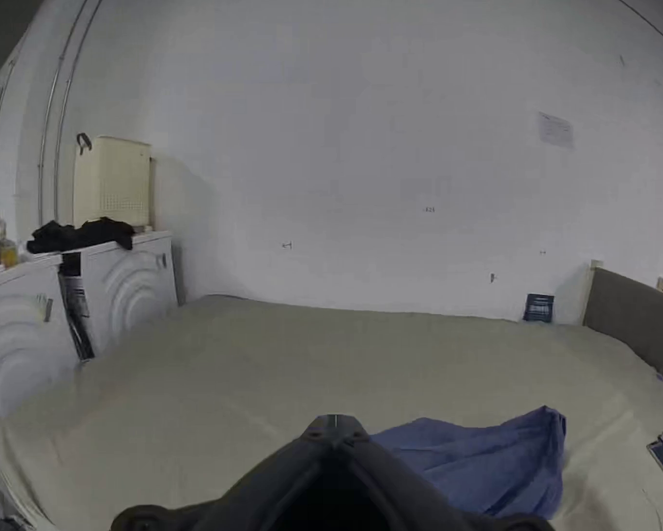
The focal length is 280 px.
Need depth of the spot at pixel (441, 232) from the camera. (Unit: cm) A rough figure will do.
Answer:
117 centimetres
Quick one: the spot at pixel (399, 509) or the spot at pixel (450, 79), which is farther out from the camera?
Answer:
the spot at pixel (450, 79)
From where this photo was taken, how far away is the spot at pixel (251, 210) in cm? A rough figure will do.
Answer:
129 centimetres
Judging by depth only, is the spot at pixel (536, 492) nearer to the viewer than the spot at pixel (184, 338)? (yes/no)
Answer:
yes
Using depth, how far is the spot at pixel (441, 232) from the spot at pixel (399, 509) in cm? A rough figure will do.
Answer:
124 centimetres
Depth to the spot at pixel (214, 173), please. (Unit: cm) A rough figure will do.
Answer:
129 centimetres
